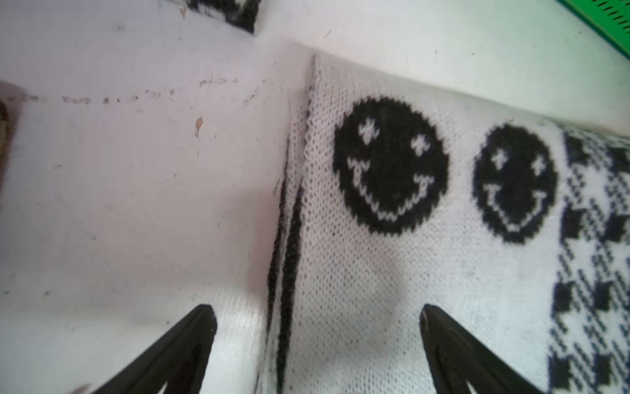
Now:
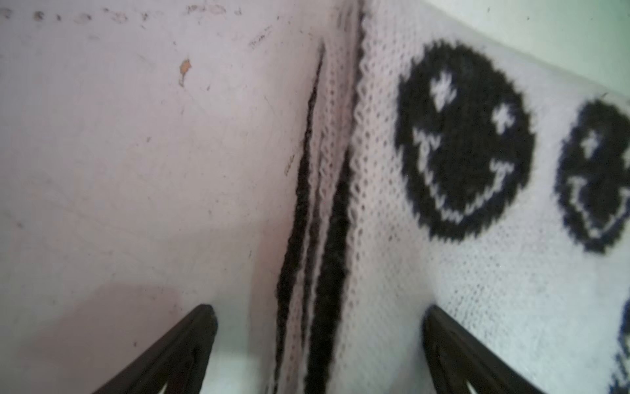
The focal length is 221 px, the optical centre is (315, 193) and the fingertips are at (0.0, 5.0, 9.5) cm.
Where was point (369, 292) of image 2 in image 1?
[316, 271]
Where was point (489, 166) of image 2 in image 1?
[412, 179]
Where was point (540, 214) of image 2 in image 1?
[462, 214]
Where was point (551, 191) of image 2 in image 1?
[470, 196]
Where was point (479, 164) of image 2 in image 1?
[404, 178]
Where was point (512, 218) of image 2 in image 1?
[439, 216]
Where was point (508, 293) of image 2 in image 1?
[446, 277]
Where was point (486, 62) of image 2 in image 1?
[406, 107]
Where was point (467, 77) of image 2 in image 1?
[385, 121]
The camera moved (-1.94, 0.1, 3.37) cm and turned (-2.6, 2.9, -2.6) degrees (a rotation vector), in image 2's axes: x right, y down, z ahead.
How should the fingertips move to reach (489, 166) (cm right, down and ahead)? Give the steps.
Same point in image 1: (412, 179)
Lens distortion: small
Without the rotation = (412, 179) rotated by (2.6, -2.9, 2.6) degrees = (400, 173)
Parallax in x = 400 - 489 = -89 px
Pixels from centre = 400 - 315 = 85 px
Depth = (focal length * move right - pixels from centre * move ahead) / parallax = (221 * (-1.94) - 85 * 3.37) / (-89) = (-428.74 - 286.45) / (-89) = -715.19 / (-89) = 8.0 cm
Right of the camera = (x - centre x) * depth / focal length = (489 - 315) * 8.0 / 221 = 6.3 cm
Down from the camera = (y - centre y) * depth / focal length = (166 - 193) * 8.0 / 221 = -1.0 cm
Offset = (right, down, depth) - fingertips = (6.3, -1.0, 8.0) - (0.0, 5.0, 9.5) = (6.3, -6.0, -1.5) cm
Would closing now pinch that exact spot? no
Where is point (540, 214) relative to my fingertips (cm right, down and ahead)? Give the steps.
Same point in image 1: (462, 214)
Lens distortion: small
Without the rotation = (462, 214) rotated by (2.6, -2.9, 2.6) degrees = (445, 210)
Parallax in x = 445 - 540 = -95 px
Pixels from centre = 445 - 315 = 130 px
Depth = (focal length * move right - pixels from centre * move ahead) / parallax = (221 * (-1.94) - 130 * 3.37) / (-95) = (-428.74 - 438.1) / (-95) = -866.84 / (-95) = 9.1 cm
Right of the camera = (x - centre x) * depth / focal length = (540 - 315) * 9.1 / 221 = 9.3 cm
Down from the camera = (y - centre y) * depth / focal length = (214 - 193) * 9.1 / 221 = 0.9 cm
Offset = (right, down, depth) - fingertips = (9.3, 0.9, 9.1) - (0.0, 5.0, 9.5) = (9.3, -4.1, -0.4) cm
Would closing now pinch that exact spot? no
